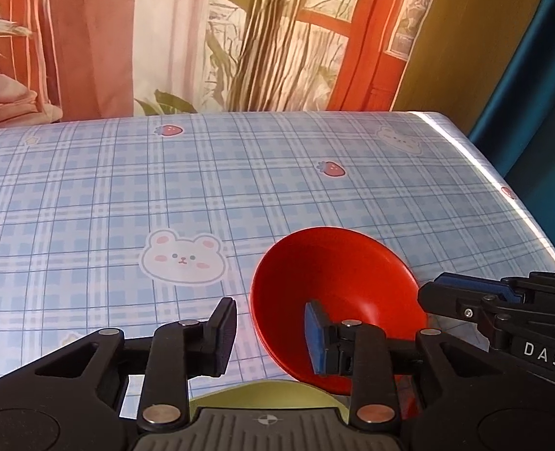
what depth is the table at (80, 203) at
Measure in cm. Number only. 27.8
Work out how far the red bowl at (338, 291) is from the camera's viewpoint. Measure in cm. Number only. 25.1
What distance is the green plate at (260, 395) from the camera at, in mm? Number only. 168
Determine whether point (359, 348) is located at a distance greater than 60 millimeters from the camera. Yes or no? yes
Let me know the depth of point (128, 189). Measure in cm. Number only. 30.0
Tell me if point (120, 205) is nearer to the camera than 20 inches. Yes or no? yes
